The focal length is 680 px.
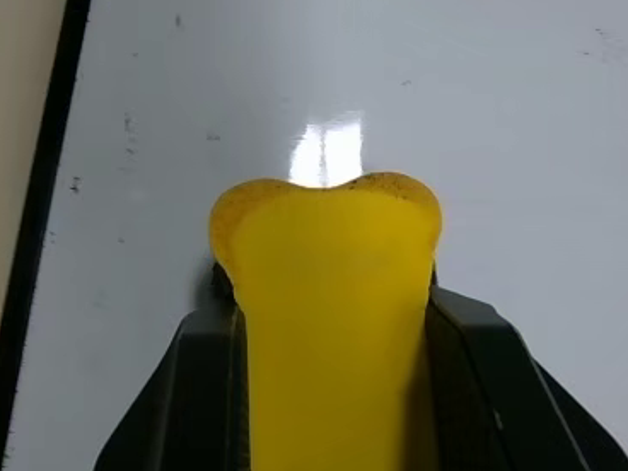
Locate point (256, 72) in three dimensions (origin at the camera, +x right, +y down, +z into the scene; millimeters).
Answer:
(-11, -31, 129)

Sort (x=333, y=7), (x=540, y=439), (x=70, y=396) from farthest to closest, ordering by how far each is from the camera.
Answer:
(x=333, y=7)
(x=70, y=396)
(x=540, y=439)

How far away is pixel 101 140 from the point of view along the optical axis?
0.117 metres

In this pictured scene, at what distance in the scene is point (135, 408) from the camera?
0.254ft

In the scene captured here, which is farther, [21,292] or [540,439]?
[21,292]

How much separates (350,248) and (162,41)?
0.195ft

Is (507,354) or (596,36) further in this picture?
(596,36)

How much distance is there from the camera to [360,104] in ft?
0.428

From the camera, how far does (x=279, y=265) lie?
96 mm

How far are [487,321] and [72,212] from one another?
6.8 centimetres

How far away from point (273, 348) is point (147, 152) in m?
0.047

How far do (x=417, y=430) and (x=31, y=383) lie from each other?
5.7 cm

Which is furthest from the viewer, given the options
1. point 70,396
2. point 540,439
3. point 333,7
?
point 333,7

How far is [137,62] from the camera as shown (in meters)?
0.124

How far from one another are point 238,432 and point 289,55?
8.1cm

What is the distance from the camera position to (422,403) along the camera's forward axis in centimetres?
8.8

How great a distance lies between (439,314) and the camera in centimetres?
9.2

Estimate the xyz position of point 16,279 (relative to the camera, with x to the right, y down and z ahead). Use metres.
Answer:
(-0.047, 0.007, 0.104)

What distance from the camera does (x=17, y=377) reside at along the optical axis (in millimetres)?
98

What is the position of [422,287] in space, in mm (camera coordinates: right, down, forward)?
(15, 8, 98)

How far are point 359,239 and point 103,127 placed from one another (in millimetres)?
52

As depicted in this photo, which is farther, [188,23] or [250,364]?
[188,23]

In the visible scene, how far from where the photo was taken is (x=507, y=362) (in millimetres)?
79
